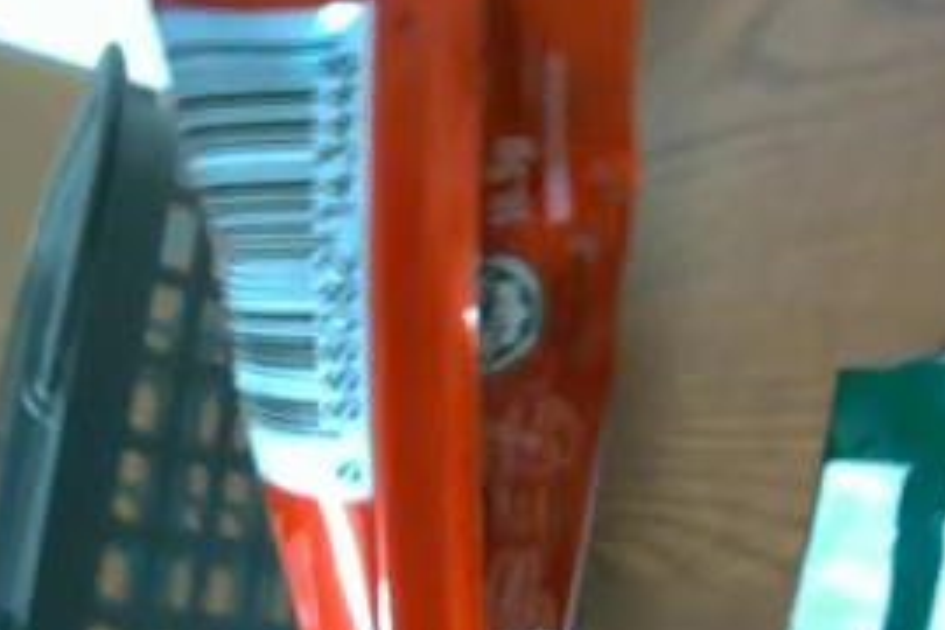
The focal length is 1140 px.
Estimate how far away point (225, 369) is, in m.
0.490
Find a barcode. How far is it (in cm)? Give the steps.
Location: (271, 64)
Edges: (264, 12), (264, 470)
Apparent size = 470 − 12 = 458 px
Physical size ≈ 3.1 cm
Depth = focal length × physical size / apparent size = 1140 × 3.1 / 458 = 7.7 cm
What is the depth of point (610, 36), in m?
0.077
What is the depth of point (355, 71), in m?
0.074
